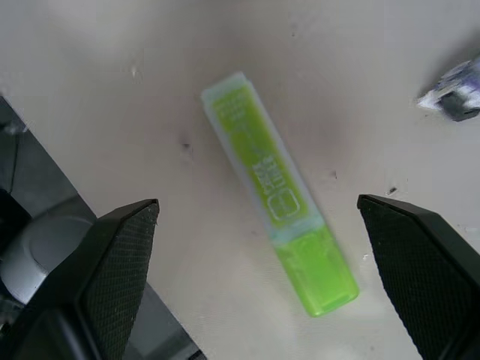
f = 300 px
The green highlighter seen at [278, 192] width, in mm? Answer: 23 mm
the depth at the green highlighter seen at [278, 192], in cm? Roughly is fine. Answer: 14 cm
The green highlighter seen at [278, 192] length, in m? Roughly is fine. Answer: 0.12 m
